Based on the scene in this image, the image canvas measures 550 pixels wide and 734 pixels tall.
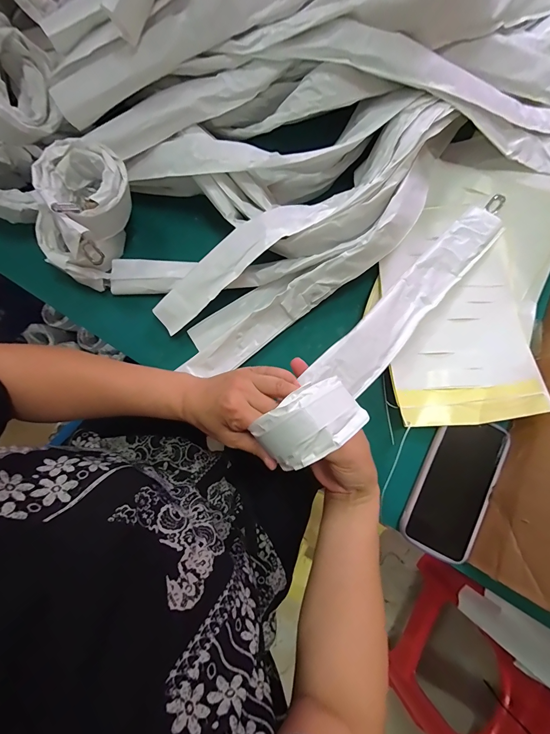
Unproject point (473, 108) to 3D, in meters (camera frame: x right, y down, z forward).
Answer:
(0.247, -0.320, 0.414)

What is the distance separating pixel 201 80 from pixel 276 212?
18.8cm

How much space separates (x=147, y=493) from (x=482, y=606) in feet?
2.794

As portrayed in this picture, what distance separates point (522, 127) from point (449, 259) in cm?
20.6

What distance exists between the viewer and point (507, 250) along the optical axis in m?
0.467

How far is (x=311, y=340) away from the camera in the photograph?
17.50 inches

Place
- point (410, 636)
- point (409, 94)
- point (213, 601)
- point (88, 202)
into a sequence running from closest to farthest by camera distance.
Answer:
1. point (213, 601)
2. point (88, 202)
3. point (409, 94)
4. point (410, 636)

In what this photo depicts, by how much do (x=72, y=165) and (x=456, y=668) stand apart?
1.538m

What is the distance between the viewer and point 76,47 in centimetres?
37.5

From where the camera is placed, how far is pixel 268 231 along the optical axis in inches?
14.97

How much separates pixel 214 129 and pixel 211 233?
13.2 centimetres

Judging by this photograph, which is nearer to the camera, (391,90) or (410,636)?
(391,90)

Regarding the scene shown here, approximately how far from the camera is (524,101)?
0.465m

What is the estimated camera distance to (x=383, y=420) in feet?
1.378

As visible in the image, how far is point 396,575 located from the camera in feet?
3.539

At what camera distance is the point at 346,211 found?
38.2 centimetres

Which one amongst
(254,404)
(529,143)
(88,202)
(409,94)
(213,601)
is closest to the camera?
(213,601)

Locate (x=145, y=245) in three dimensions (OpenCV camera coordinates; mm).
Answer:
(-182, -170, 468)

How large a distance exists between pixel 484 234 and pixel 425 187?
4.01 inches

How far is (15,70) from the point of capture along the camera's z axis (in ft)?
1.309

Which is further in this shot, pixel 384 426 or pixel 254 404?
pixel 384 426

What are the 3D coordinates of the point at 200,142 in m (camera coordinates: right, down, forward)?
(-0.091, -0.274, 0.408)
